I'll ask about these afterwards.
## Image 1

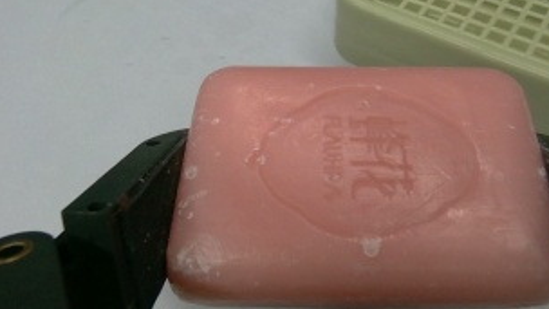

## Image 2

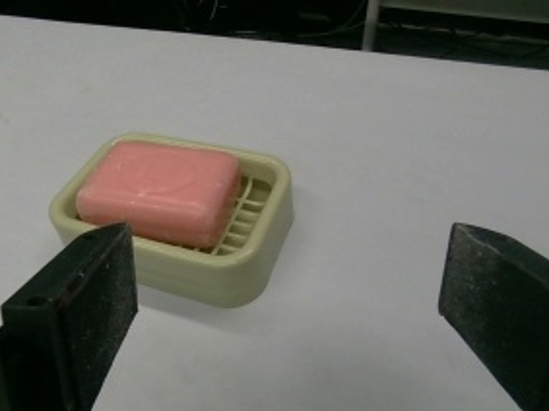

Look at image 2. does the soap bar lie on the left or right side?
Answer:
left
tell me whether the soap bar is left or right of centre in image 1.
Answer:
right
